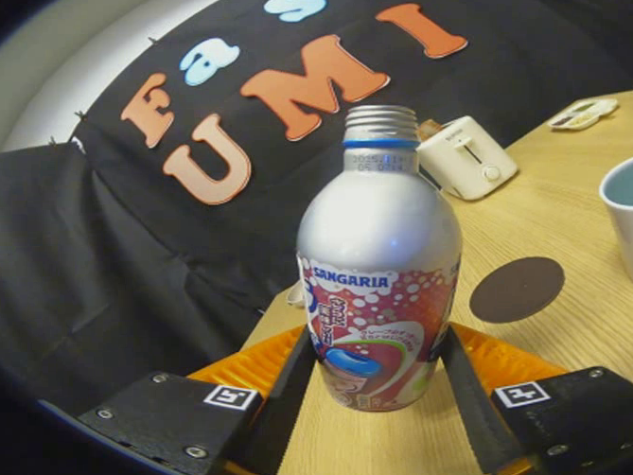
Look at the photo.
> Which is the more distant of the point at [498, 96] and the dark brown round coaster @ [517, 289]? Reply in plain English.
The point at [498, 96] is the more distant one.
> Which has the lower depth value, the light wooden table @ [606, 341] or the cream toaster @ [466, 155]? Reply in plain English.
The closer one is the light wooden table.
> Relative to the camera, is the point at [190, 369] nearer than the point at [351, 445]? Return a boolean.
false
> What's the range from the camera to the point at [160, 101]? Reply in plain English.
The depth is 75.3 centimeters.
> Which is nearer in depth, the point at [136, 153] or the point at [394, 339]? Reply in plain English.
The point at [394, 339] is closer to the camera.
